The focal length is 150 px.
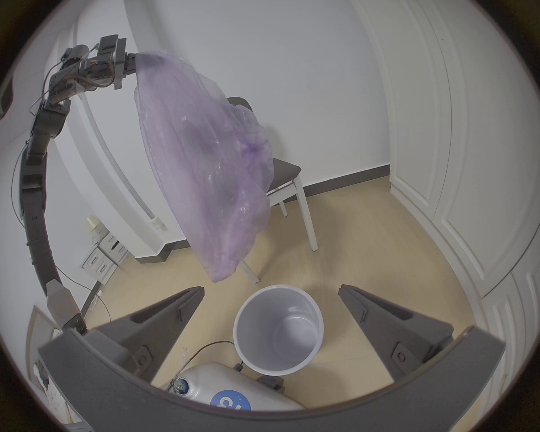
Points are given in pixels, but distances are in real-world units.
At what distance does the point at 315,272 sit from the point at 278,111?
2.962 ft

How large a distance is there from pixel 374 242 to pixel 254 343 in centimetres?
65.6

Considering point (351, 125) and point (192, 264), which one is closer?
point (351, 125)

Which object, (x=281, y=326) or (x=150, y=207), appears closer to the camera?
(x=281, y=326)

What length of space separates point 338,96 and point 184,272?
154.4 centimetres

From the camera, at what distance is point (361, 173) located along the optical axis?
0.939m

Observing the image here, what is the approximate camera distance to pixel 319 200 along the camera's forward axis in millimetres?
1015

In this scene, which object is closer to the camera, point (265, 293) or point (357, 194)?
point (265, 293)

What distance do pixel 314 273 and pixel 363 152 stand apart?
860 millimetres

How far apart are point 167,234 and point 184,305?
1.333m

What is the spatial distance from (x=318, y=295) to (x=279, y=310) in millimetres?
180

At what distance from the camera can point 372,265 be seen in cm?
52.7

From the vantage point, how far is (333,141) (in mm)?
836

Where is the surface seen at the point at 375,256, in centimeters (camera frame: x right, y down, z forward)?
(47.3, 18.0, 54.7)

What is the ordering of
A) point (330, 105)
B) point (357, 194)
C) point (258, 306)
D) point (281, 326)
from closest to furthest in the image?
point (258, 306)
point (281, 326)
point (330, 105)
point (357, 194)

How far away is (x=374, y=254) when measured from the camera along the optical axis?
1.829ft

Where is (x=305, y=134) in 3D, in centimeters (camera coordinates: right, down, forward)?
(23.0, -51.3, 83.1)

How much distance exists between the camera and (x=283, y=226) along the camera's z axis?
945 millimetres

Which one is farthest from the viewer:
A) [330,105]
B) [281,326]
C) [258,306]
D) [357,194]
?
[357,194]

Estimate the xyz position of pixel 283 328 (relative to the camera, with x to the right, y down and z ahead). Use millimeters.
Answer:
(54, 433, 476)

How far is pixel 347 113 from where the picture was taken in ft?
2.346

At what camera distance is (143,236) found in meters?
0.991

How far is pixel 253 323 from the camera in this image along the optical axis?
1.259 ft
